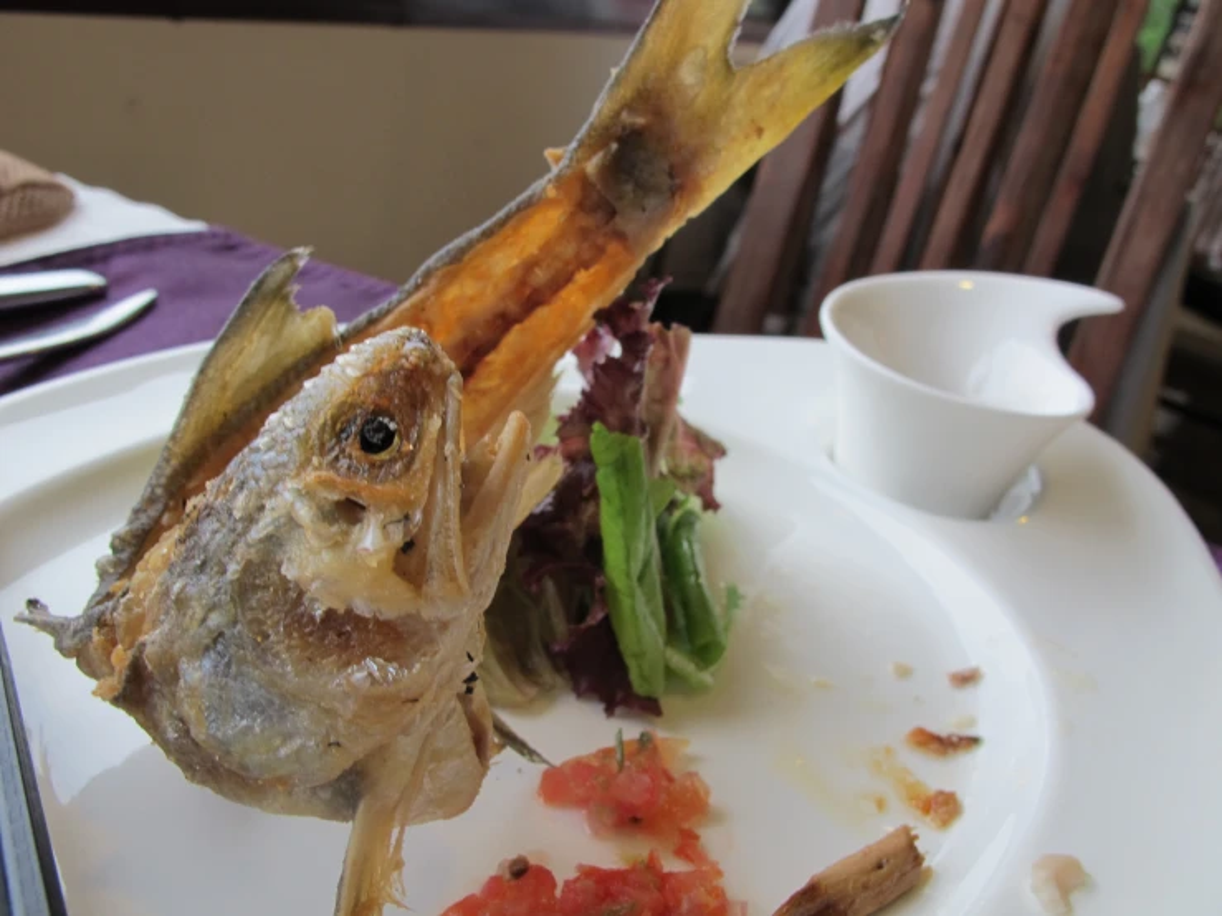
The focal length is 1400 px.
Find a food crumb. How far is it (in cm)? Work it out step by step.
Position in the image: (916, 791)
Edge pixels: (873, 754), (954, 820)
Span in pixels = √((954 - 873)² + (820 - 754)²) = 104 px
True span ≈ 1.9 cm
Distance = focal length · true span / span in pixels = 1400 · 1.9 / 104 = 25.6 cm
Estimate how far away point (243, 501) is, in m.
0.20
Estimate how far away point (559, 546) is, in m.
0.29
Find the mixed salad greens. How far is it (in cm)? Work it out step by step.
Position in the image: (617, 536)
Edge pixels: (591, 695), (657, 285)
Span in pixels = √((657 - 591)² + (695 - 285)²) = 415 px
True span ≈ 8.6 cm
Distance = focal length · true span / span in pixels = 1400 · 8.6 / 415 = 29.0 cm
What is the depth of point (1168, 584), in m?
0.30
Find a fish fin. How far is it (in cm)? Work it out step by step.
Position in the image: (222, 404)
Edge pixels: (76, 648), (308, 252)
Span in pixels = √((308 - 76)² + (648 - 252)²) = 459 px
True span ≈ 7.7 cm
Distance = focal length · true span / span in pixels = 1400 · 7.7 / 459 = 23.5 cm
